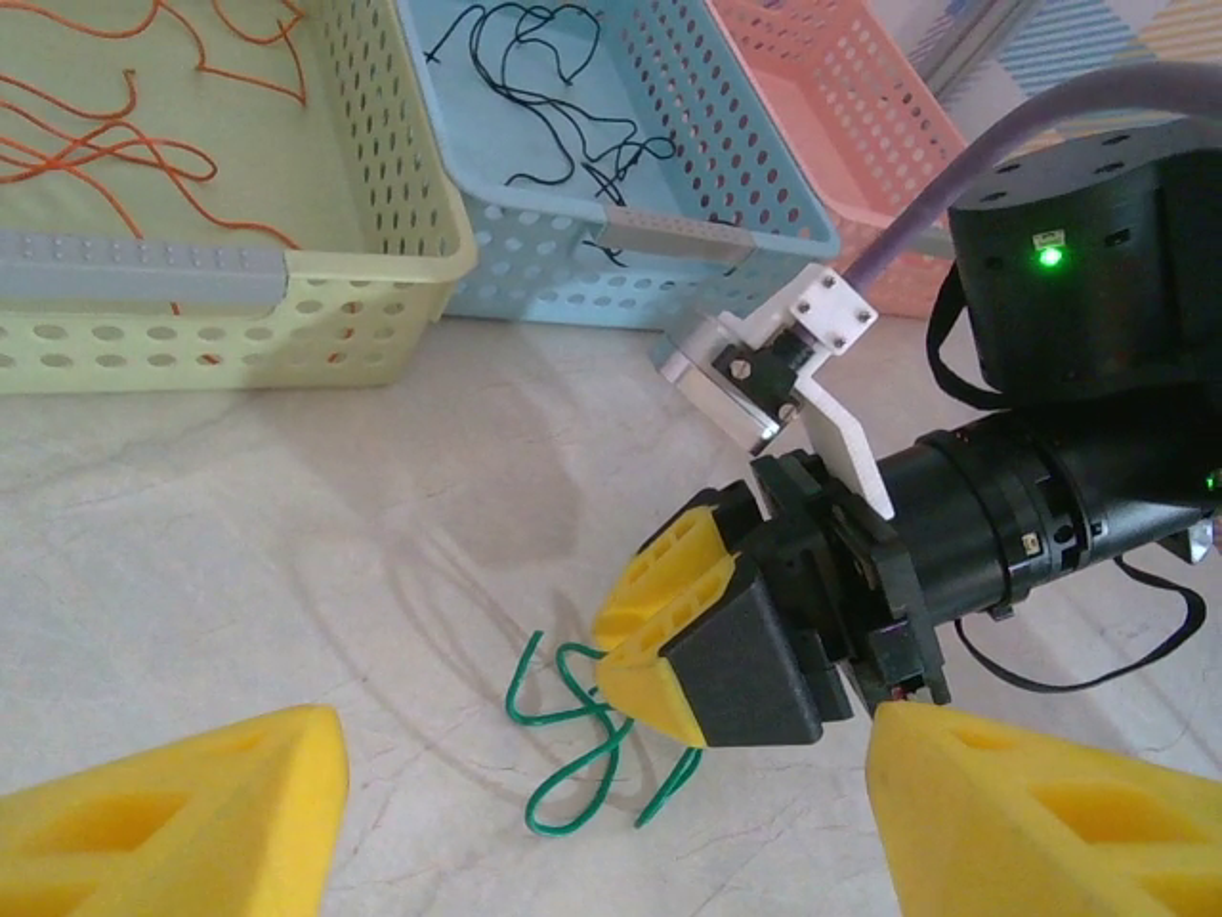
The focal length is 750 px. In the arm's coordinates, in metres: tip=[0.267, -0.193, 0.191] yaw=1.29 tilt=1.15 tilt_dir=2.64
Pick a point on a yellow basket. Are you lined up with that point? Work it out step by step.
Yellow basket: pixel (214, 306)
Going straight down, the gripper lands at: (339, 901)
Error right in the picture ≈ -0.081 m
Error up in the picture ≈ 0.151 m
Picture right, in the arm's axes = (cos(yaw), sin(yaw)) = (cos(1.29), sin(1.29)) = (0.277, 0.961)
Picture up, in the arm's axes = (-sin(yaw), cos(yaw)) = (-0.961, 0.277)
Move = error right · picture right + error up · picture up = -0.081 · (0.277, 0.961) + 0.151 · (-0.961, 0.277) = (-0.168, -0.036) m
New position = tip + move = (0.267, -0.193) + (-0.168, -0.036) = (0.099, -0.229) m
Distance to move = √((-0.168)² + (-0.036)²) = 0.172 m
Lined up (within 0.02 m)? 0.172 ≥ 0.02, so no
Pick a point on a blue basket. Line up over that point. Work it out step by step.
Blue basket: pixel (701, 195)
Going straight down, the gripper lands at: (339, 901)
Error right in the picture ≈ 0.132 m
Error up in the picture ≈ 0.376 m
Picture right, in the arm's axes = (cos(yaw), sin(yaw)) = (cos(1.29), sin(1.29)) = (0.277, 0.961)
Picture up, in the arm's axes = (-sin(yaw), cos(yaw)) = (-0.961, 0.277)
Move = error right · picture right + error up · picture up = 0.132 · (0.277, 0.961) + 0.376 · (-0.961, 0.277) = (-0.325, 0.231) m
New position = tip + move = (0.267, -0.193) + (-0.325, 0.231) = (-0.058, 0.038) m
Distance to move = √((-0.325)² + 0.231²) = 0.399 m
Lined up already (within 0.02 m)? 0.399 ≥ 0.02, so no
